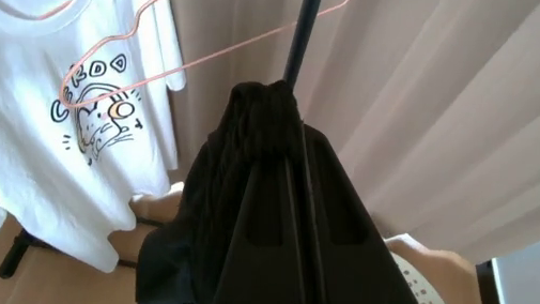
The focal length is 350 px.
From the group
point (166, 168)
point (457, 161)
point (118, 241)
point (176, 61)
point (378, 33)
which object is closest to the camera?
point (378, 33)

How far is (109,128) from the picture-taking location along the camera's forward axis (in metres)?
0.746

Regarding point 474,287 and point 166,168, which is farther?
point 474,287

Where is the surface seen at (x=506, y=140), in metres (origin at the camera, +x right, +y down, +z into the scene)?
(0.559, -0.027, 0.826)

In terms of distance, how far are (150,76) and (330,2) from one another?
1.267 feet

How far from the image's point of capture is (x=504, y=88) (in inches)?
27.43

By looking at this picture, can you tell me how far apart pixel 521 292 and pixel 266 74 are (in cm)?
117.1

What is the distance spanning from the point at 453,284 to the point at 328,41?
1.185 m

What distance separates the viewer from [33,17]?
1.473ft

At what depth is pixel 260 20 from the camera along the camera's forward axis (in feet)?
2.266

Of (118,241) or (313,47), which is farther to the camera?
(118,241)

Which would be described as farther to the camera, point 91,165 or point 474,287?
point 474,287

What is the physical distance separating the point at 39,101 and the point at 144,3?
244 mm

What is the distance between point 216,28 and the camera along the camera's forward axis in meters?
0.721

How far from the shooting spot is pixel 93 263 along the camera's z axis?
33.35 inches

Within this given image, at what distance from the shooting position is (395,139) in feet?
2.970

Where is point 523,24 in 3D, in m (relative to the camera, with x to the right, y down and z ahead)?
(0.417, -0.210, 0.573)

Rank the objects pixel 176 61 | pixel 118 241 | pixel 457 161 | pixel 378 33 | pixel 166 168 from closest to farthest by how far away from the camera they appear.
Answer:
1. pixel 378 33
2. pixel 176 61
3. pixel 457 161
4. pixel 166 168
5. pixel 118 241

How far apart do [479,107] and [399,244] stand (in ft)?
2.812

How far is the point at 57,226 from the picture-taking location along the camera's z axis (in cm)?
64.7

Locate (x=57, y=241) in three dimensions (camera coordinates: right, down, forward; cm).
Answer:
(-42.1, 17.7, 68.3)

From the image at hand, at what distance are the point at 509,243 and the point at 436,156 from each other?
1.985ft

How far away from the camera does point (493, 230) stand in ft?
4.001
